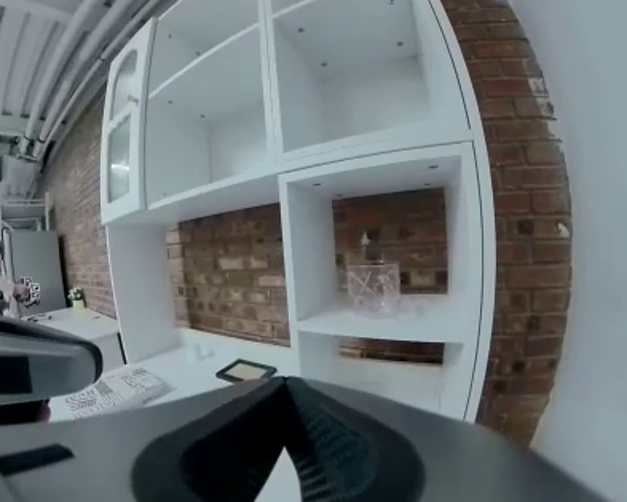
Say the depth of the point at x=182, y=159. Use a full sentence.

The point at x=182, y=159 has a depth from the camera of 65.3 cm.

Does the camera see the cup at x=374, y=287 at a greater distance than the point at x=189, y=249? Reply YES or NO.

NO.

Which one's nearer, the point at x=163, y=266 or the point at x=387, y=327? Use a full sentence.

Comparing the point at x=163, y=266 with the point at x=387, y=327, the nearer to the camera is the point at x=387, y=327.

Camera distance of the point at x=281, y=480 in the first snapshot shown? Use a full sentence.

From the lens, the point at x=281, y=480 in the first snapshot shown is about 32.6 cm away.

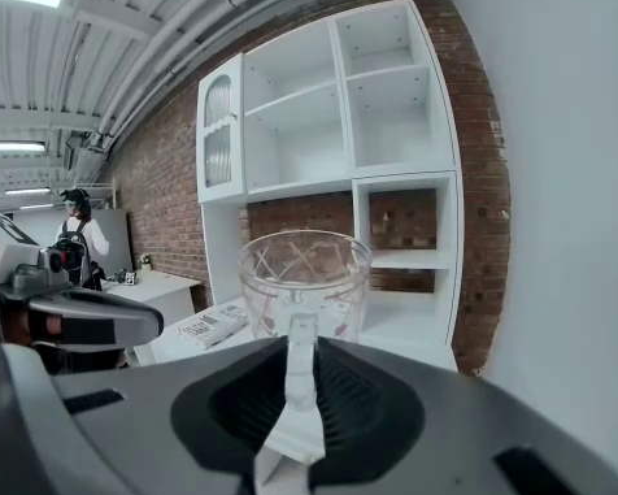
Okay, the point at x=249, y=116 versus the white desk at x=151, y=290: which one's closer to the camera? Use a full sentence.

The nearer to the camera, of the point at x=249, y=116 and the white desk at x=151, y=290, is the point at x=249, y=116.

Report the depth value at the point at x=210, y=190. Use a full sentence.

The depth at the point at x=210, y=190 is 80.0 cm.

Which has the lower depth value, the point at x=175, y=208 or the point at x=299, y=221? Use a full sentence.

Between the point at x=175, y=208 and the point at x=299, y=221, the one more in the foreground is the point at x=299, y=221.

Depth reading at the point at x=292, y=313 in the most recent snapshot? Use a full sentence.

The depth of the point at x=292, y=313 in the most recent snapshot is 10.8 cm.

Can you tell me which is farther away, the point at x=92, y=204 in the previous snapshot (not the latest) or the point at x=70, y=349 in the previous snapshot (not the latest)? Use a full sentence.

Seen from the camera, of the point at x=92, y=204 in the previous snapshot (not the latest) and the point at x=70, y=349 in the previous snapshot (not the latest) the further one is the point at x=92, y=204 in the previous snapshot (not the latest).

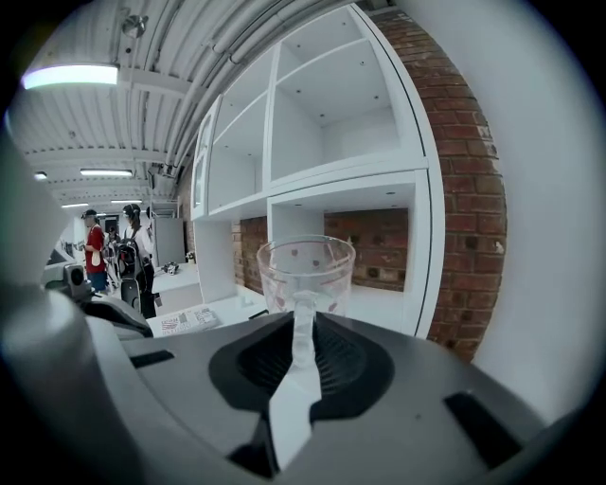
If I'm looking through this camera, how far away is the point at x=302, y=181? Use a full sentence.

The camera sees the point at x=302, y=181 at a depth of 24.2 cm.

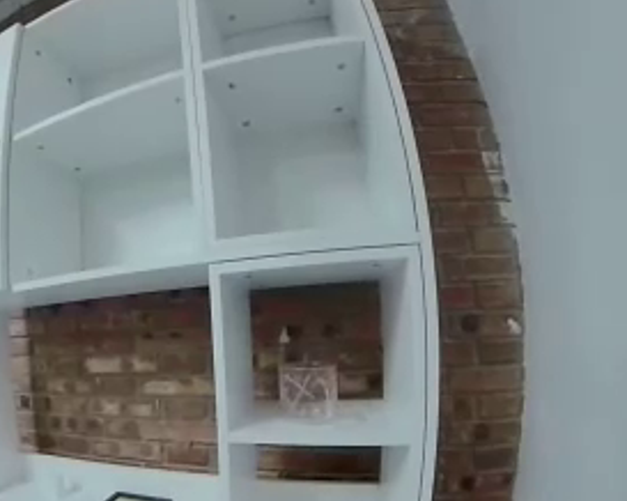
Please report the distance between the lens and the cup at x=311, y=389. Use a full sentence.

The cup at x=311, y=389 sits 49.1 cm from the camera.

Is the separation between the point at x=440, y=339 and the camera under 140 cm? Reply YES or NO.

YES.

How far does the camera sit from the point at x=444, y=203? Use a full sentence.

The distance between the lens and the point at x=444, y=203 is 84.2 cm.

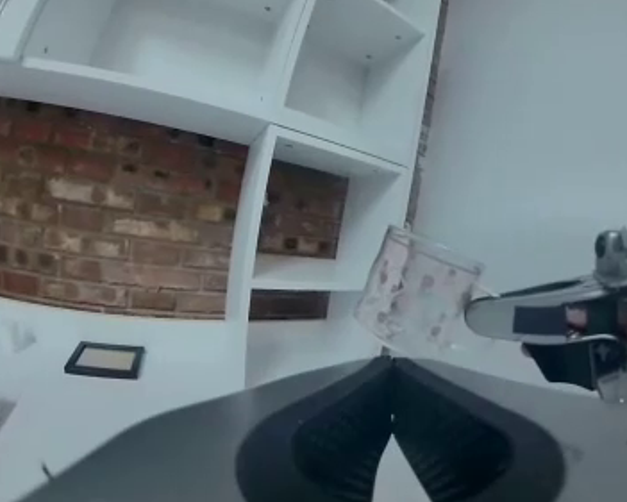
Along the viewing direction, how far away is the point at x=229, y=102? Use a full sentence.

Along the camera's viewing axis, the point at x=229, y=102 is 38.5 cm out.

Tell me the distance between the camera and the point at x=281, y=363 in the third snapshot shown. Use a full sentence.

The range from the camera to the point at x=281, y=363 in the third snapshot shown is 7.6 cm.

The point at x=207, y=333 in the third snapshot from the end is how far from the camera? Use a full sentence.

In camera coordinates, the point at x=207, y=333 in the third snapshot from the end has a depth of 5.6 cm.

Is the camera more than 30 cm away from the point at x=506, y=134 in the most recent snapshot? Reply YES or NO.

YES.

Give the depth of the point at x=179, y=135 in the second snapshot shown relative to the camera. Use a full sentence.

The point at x=179, y=135 in the second snapshot shown lies at roughly 137.7 cm from the camera.

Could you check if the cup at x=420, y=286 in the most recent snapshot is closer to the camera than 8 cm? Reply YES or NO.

NO.

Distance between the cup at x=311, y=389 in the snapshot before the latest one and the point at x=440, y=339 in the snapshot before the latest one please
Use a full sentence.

From the cup at x=311, y=389 in the snapshot before the latest one to the point at x=440, y=339 in the snapshot before the latest one it is 40.1 cm.

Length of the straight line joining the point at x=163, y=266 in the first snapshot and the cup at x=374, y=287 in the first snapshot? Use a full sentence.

The distance from the point at x=163, y=266 in the first snapshot to the cup at x=374, y=287 in the first snapshot is 85.8 cm.

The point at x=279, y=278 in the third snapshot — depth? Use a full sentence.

Along the camera's viewing axis, the point at x=279, y=278 in the third snapshot is 10.9 cm out.

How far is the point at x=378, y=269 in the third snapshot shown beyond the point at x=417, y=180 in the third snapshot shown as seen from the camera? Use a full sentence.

The additional distance from the camera to the point at x=378, y=269 in the third snapshot shown, beyond the point at x=417, y=180 in the third snapshot shown, is 32.0 cm.

